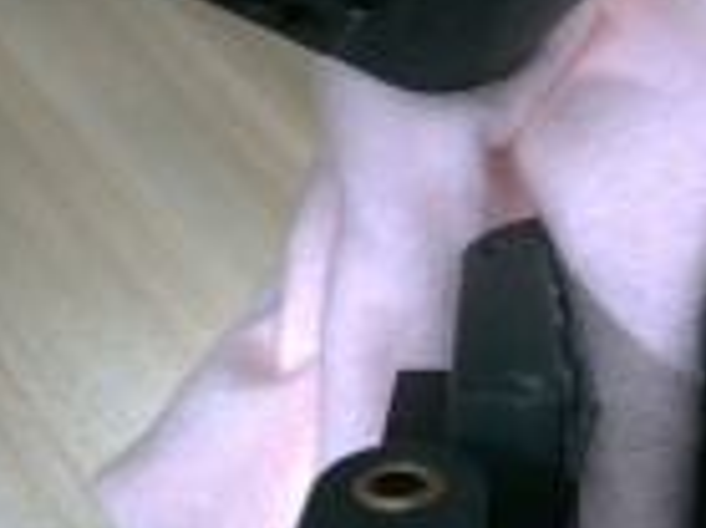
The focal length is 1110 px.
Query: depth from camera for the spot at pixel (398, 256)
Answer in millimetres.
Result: 101
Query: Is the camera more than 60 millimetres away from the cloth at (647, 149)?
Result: yes
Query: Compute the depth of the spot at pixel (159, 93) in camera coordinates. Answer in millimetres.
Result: 155
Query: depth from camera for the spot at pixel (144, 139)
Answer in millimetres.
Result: 154
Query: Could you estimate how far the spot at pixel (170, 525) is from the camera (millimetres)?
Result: 107
